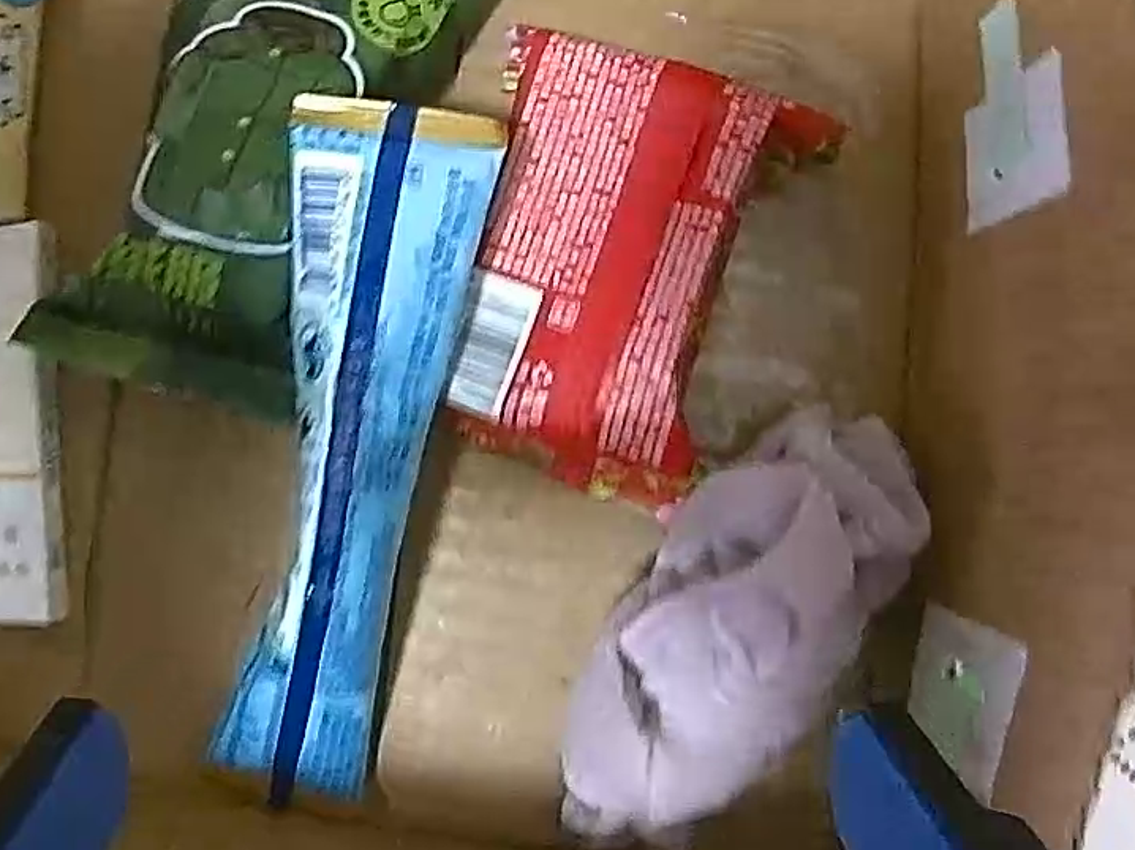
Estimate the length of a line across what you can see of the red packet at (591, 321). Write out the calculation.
True size: about 9.4 cm
Endpoints: (541, 462), (685, 64)
Size in pixels = sqrt((685 - 541)^2 + (462 - 64)^2) = 423 px
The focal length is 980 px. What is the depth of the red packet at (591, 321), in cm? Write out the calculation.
Depth = focal length * true size / size in pixels = 980 * 9.4 / 423 = 21.8 cm
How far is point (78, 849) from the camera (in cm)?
9.6
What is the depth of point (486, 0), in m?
0.23
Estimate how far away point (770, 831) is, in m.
0.23
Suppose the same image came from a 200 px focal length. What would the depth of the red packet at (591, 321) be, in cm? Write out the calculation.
Depth = focal length * true size / size in pixels = 200 * 9.4 / 423 = 4.4 cm
